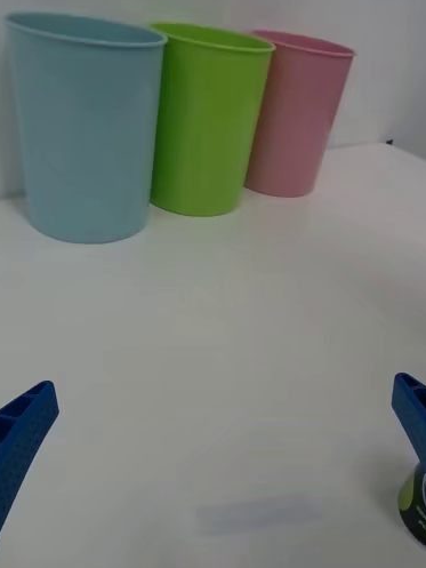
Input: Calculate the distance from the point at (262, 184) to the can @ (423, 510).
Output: That's roughly 52.6 centimeters.
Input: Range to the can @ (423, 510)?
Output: That's 29.1 centimeters.
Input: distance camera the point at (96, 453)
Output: 32.5 centimeters, roughly.
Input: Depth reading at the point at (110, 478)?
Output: Roughly 31.2 centimeters.
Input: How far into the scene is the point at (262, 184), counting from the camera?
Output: I'd say 71.5 centimeters.
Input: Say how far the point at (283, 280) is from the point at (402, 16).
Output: It's about 69.9 centimeters.
